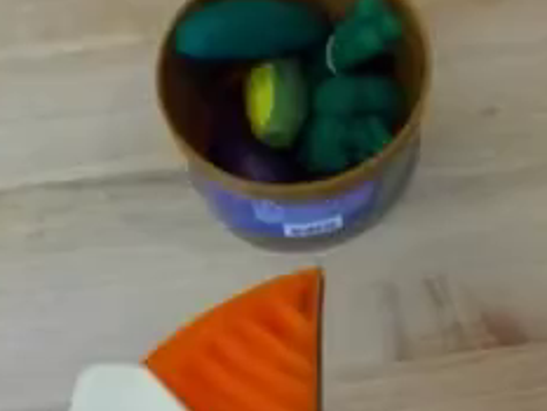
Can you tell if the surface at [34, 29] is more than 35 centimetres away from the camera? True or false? true
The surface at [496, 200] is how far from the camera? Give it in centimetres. 43.5
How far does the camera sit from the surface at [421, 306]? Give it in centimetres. 42.1
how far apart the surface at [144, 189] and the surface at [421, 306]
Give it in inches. 6.2
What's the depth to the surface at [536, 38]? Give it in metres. 0.458
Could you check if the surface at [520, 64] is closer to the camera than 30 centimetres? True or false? false
